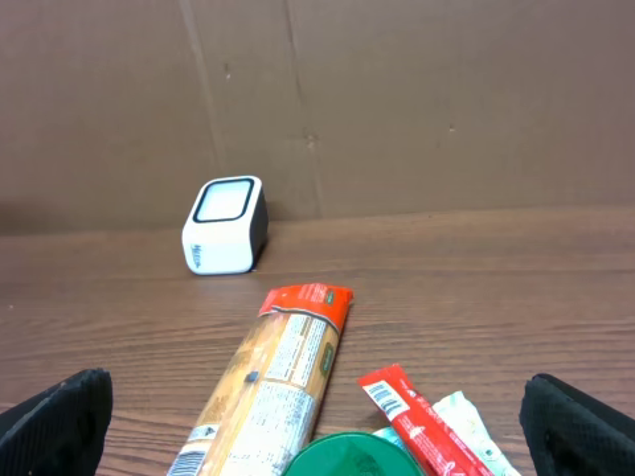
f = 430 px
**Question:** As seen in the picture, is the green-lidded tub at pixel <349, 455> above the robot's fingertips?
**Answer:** No.

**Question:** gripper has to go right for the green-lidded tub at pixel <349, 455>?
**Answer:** Yes.

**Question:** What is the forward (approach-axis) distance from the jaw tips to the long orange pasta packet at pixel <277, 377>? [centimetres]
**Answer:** About 16.8cm along the axis.

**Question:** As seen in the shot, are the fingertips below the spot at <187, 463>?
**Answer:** No.

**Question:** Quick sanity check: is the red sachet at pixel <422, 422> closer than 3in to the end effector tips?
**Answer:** No.

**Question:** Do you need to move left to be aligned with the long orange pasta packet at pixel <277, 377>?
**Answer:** Yes.

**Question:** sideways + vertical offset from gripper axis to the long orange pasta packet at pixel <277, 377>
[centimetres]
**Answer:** It's 3.1cm to the left and 15.2cm down in the gripper's frame.

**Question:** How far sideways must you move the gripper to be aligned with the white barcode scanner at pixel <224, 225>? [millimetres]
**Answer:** About 118mm to the left, I think.

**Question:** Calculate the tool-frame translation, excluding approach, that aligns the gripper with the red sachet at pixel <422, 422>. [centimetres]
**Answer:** The in-plane displacement from the gripper axis to the red sachet at pixel <422, 422> amounts to 6.0cm to the right and 13.4cm down.

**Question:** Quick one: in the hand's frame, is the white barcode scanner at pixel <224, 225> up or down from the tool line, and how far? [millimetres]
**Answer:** For the arm to point straight at the white barcode scanner at pixel <224, 225>, its up/down shift in the tool frame is 134mm down.

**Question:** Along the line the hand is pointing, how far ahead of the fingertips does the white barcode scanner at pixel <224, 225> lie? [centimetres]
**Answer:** Around 40.8cm to go.

